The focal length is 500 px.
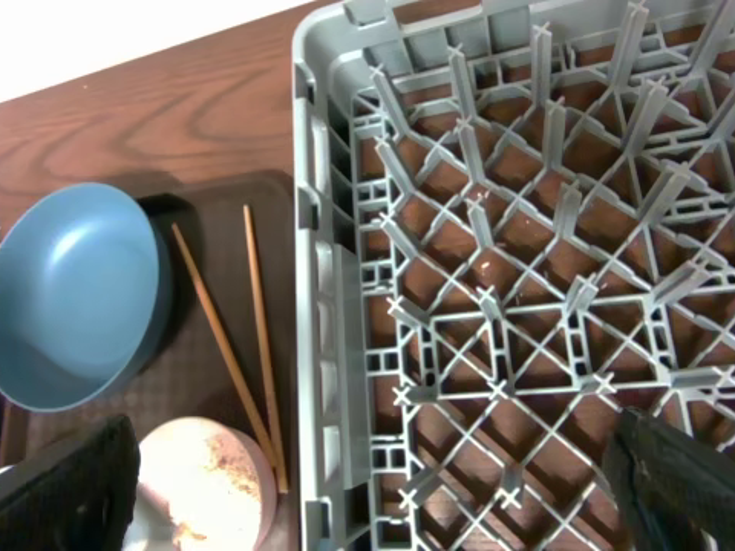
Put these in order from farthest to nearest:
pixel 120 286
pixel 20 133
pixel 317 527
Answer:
pixel 20 133 > pixel 120 286 > pixel 317 527

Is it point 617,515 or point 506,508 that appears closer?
point 617,515

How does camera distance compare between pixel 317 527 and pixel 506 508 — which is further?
pixel 506 508

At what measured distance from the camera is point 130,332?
0.45m

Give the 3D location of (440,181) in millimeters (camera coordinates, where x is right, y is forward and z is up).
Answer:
(58, 395, 75)

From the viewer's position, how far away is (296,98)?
0.34 m

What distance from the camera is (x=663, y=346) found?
0.31 meters

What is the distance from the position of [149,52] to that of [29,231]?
0.752 feet

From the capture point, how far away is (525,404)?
33.3 cm

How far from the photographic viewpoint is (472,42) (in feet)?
1.25

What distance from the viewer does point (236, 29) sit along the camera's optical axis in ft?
1.66

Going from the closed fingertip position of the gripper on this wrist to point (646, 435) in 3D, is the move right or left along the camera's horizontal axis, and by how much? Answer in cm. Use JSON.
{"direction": "right", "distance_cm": 4.8}

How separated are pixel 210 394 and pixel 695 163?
0.40m

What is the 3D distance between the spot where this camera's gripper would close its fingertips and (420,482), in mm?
260

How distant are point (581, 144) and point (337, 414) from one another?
0.843ft

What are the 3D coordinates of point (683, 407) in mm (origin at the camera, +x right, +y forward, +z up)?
(191, 299, -80)

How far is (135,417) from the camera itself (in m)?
0.43

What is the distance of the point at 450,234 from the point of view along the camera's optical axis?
1.246 feet

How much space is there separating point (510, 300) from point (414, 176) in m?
0.12

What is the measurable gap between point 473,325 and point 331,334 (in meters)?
0.10

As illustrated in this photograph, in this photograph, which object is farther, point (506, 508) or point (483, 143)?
point (483, 143)

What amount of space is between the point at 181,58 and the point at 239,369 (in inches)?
13.39

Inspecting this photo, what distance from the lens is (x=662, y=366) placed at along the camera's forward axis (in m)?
0.31

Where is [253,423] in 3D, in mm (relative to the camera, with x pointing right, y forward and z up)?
(-89, 389, -116)

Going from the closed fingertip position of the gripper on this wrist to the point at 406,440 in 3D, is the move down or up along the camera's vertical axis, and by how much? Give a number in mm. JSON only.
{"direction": "down", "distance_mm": 80}

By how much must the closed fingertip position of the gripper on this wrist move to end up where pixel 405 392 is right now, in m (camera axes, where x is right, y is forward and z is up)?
(0.026, 0.246, -0.046)

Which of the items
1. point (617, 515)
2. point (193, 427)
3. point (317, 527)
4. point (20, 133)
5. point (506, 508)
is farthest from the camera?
point (20, 133)
